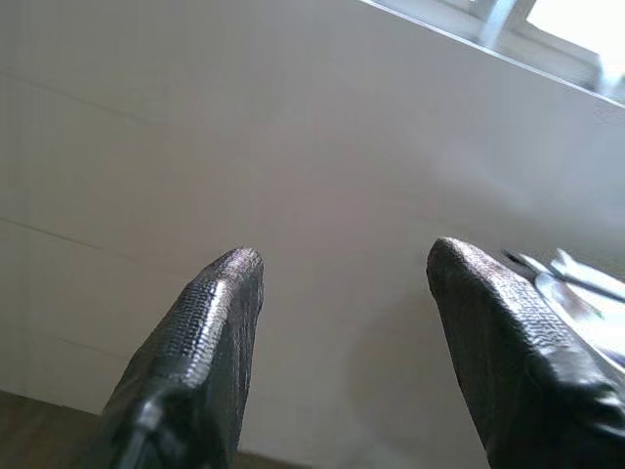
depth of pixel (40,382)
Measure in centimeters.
82.4 cm
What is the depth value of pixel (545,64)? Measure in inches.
20.6 in
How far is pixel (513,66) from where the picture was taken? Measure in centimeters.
52.4 cm
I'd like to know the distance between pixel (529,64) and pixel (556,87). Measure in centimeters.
4.9 cm
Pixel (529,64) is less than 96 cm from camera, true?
yes
